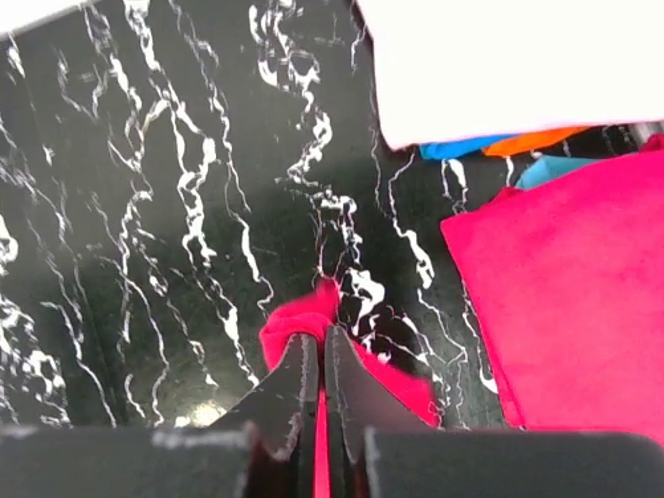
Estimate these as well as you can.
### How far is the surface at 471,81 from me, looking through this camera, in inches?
I'd estimate 16.2 in.

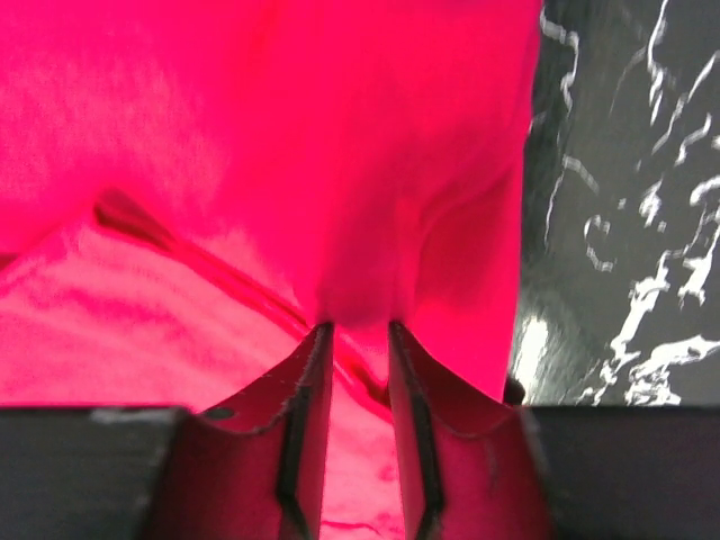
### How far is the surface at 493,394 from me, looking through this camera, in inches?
I'd estimate 7.3 in.

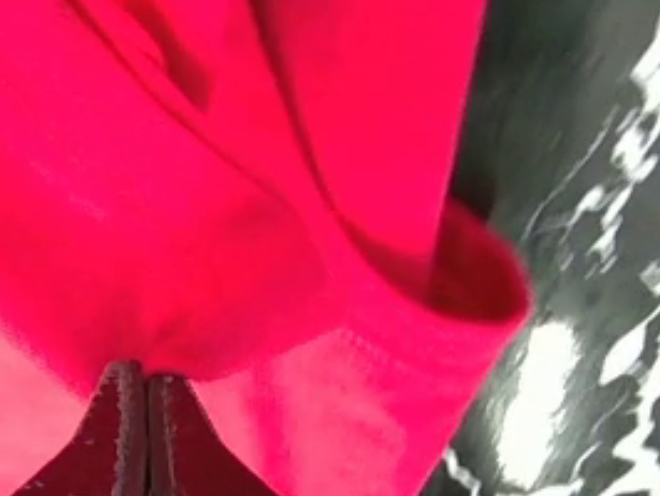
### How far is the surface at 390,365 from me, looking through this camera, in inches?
I'd estimate 8.3 in.

